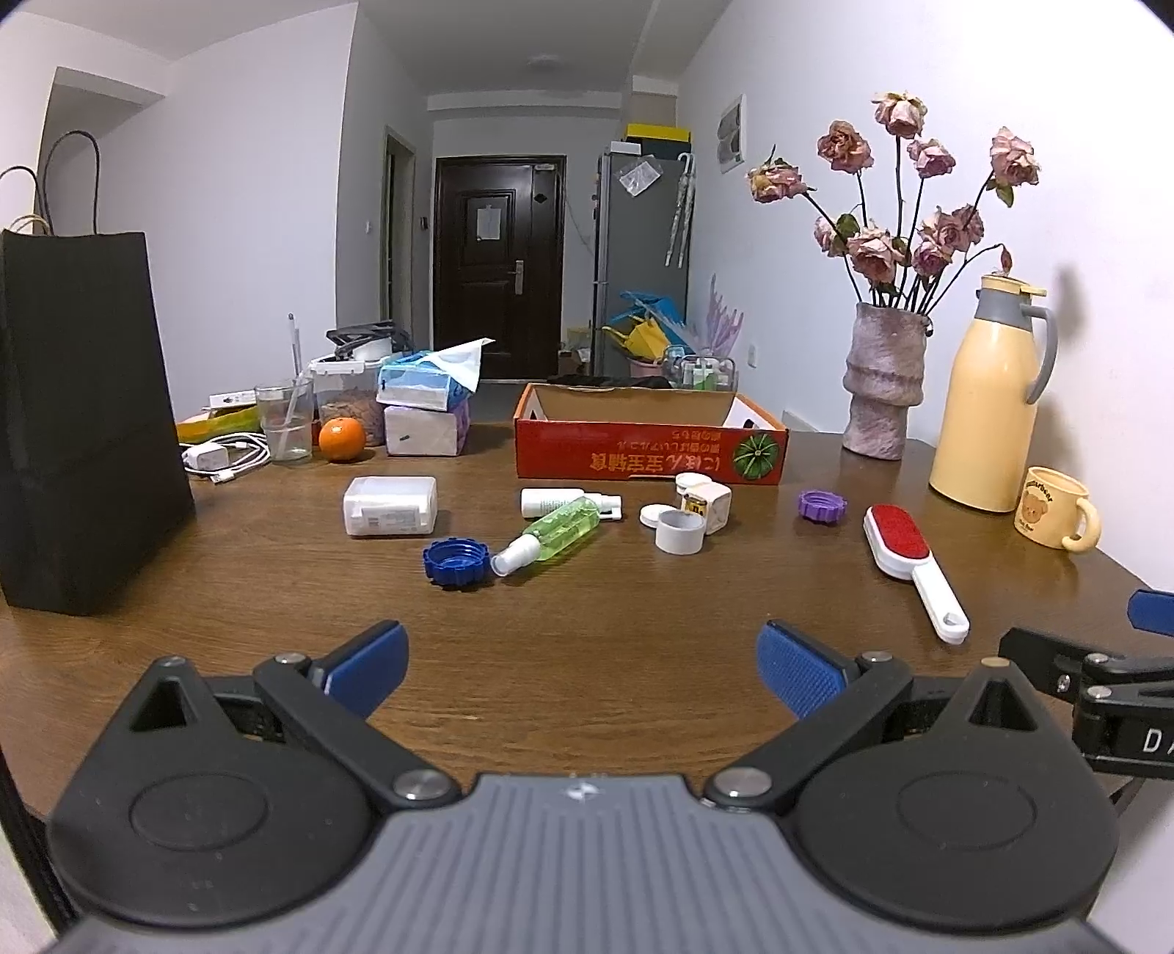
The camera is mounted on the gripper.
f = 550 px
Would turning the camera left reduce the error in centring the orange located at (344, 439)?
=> Yes.
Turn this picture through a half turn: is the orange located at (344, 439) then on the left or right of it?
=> Right.
